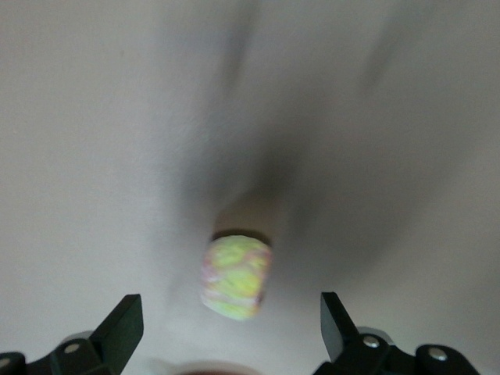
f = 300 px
1. What distance is the fruit at (236,276) from the robot's fingertips in cm?
9.7 cm away.
